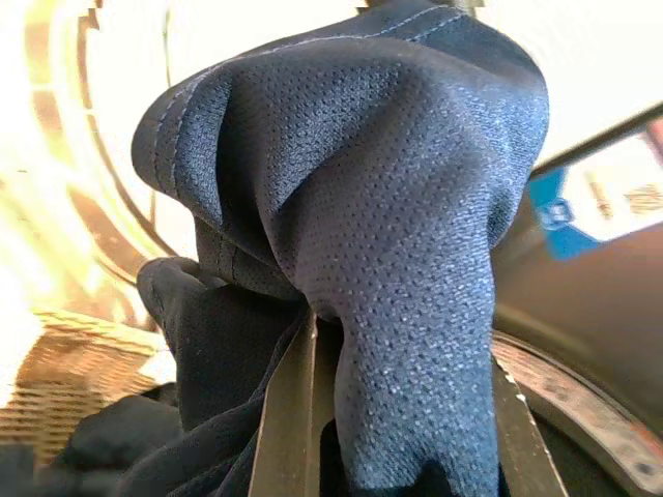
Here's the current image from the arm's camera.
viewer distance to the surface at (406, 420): 6.2 cm
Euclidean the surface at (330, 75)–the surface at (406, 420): 6.1 cm
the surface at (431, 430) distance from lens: 6.2 cm
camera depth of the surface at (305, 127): 7.6 cm
